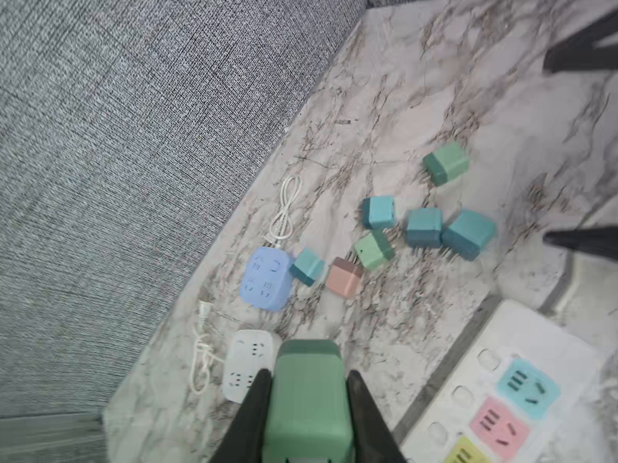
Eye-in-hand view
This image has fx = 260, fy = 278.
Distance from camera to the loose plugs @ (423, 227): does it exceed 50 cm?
No
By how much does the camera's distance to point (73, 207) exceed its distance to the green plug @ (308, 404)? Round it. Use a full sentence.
Taking the green plug @ (308, 404) as the reference, point (73, 207) is farther away by 39 cm.
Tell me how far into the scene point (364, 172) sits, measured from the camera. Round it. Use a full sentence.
As far as I can tell, point (364, 172) is 46 cm from the camera.
